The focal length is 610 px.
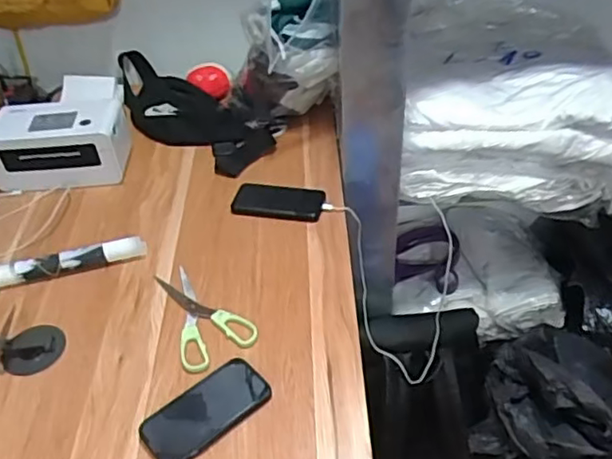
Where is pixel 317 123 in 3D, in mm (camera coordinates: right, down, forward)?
(21, -200, 1160)

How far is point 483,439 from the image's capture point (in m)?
1.274

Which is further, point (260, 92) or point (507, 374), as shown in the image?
point (507, 374)

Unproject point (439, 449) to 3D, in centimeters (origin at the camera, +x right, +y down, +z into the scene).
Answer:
(27.9, 45.9, 126.7)

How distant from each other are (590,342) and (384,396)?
0.497 meters

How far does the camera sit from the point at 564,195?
1.117 meters

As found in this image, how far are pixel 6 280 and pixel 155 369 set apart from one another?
0.299 meters

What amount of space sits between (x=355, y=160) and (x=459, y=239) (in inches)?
22.25

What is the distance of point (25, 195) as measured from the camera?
1081mm

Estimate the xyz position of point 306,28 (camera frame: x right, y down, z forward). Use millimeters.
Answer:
(0, -341, 1045)

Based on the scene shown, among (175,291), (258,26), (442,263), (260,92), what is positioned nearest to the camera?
(175,291)

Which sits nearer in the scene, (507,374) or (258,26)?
(258,26)

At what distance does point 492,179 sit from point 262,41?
1.538 feet

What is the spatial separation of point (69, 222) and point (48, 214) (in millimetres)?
47

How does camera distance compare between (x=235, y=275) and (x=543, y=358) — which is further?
(x=543, y=358)

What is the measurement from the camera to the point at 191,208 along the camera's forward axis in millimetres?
1012

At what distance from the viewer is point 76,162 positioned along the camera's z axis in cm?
104.8

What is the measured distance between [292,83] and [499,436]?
83.6cm

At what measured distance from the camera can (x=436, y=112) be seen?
3.464 ft

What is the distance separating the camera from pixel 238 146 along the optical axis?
1120 mm

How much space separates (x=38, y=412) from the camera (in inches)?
29.34

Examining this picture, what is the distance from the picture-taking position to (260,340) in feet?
2.603

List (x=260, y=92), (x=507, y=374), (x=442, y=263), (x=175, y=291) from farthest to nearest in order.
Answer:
(x=442, y=263)
(x=507, y=374)
(x=260, y=92)
(x=175, y=291)
